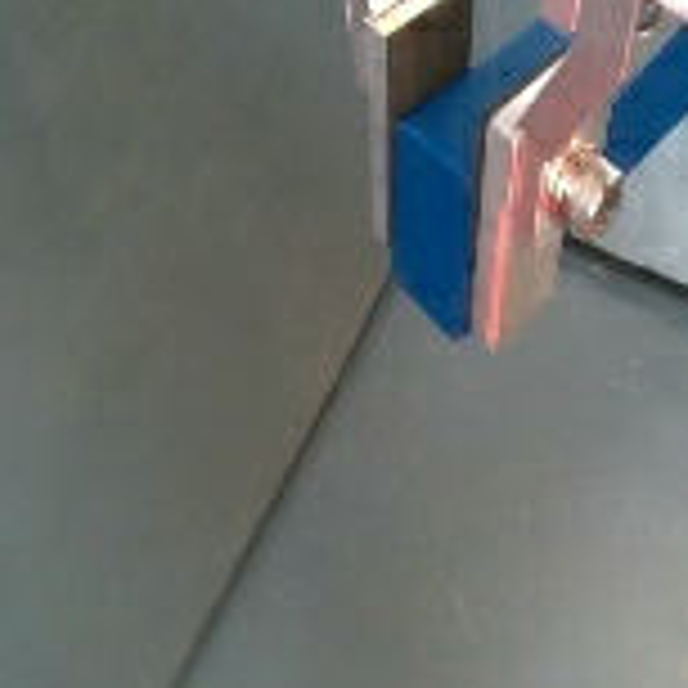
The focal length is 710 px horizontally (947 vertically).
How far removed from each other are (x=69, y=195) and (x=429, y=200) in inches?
7.11

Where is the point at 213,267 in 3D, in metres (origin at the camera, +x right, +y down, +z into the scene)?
(-0.054, -0.024, 0.306)

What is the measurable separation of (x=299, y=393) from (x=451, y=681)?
0.118m

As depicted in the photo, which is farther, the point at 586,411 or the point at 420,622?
the point at 586,411

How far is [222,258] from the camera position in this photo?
1.014 feet

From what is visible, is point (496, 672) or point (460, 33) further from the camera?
point (496, 672)

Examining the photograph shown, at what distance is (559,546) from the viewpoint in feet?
0.994

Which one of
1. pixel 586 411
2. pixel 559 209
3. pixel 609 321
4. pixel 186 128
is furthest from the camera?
pixel 609 321

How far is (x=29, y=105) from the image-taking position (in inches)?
10.45

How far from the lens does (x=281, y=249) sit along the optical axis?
330mm

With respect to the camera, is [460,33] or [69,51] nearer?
[460,33]

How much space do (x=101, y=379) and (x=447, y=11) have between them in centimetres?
18.2

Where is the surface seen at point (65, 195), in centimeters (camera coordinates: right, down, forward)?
(-10.1, -4.0, 27.0)

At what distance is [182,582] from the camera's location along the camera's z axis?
0.281 m

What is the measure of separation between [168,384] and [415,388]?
4.76 inches

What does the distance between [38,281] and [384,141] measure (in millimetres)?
168

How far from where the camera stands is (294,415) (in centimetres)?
32.4

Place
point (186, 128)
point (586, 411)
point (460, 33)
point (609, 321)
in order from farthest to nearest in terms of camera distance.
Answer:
point (609, 321) → point (586, 411) → point (186, 128) → point (460, 33)

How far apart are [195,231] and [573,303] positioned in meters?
0.198

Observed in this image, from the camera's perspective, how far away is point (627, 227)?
37.3 centimetres

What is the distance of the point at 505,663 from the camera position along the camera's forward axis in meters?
0.279

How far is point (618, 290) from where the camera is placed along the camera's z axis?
375 mm

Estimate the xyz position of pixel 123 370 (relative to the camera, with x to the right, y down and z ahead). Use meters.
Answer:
(-0.083, 0.008, 0.276)
